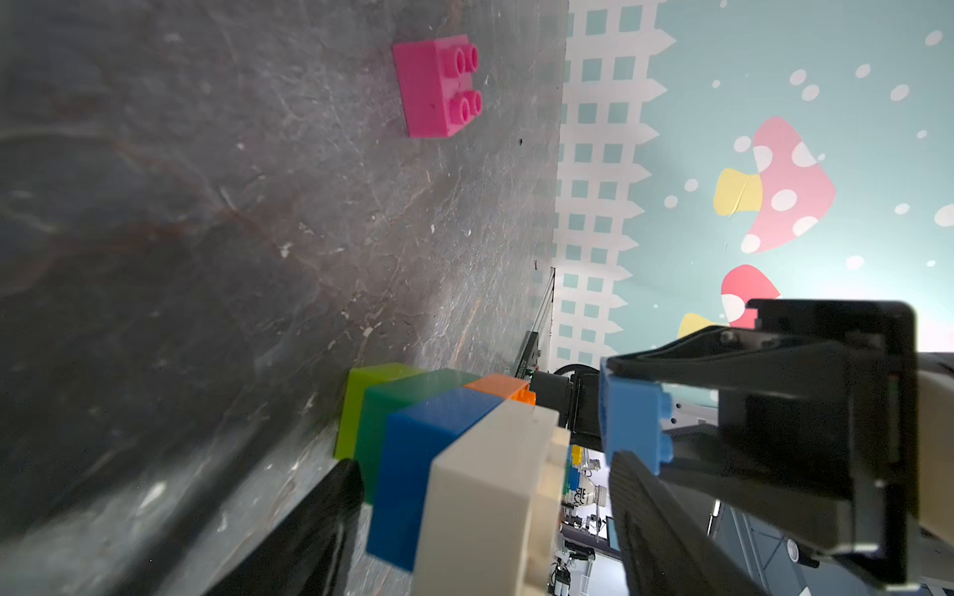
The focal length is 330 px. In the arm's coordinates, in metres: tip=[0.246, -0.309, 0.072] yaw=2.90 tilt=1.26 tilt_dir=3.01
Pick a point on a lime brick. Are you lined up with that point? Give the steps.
Lime brick: at (356, 408)
Where the gripper would land if it went straight down: (366, 443)
Gap right in the picture ≈ 0.013 m, ignoring height (the point only appears left of the landing spot because of the viewpoint)
Gap up in the picture ≈ -0.001 m
Picture right, in the arm's axes = (cos(yaw), sin(yaw)) = (cos(2.90), sin(2.90)) = (-0.971, 0.239)
Picture up, in the arm's axes = (-sin(yaw), cos(yaw)) = (-0.239, -0.971)
Move = gap right × picture right + gap up × picture up = 0.013 × (-0.971, 0.239) + (-0.001) × (-0.239, -0.971) = (-0.012, 0.004) m
New position = tip + move = (0.246, -0.309) + (-0.012, 0.004) = (0.234, -0.305) m
Length of the move = √((-0.012)² + 0.004²) = 0.013 m
Lined up (within 0.02 m)? 0.013 < 0.02, so yes
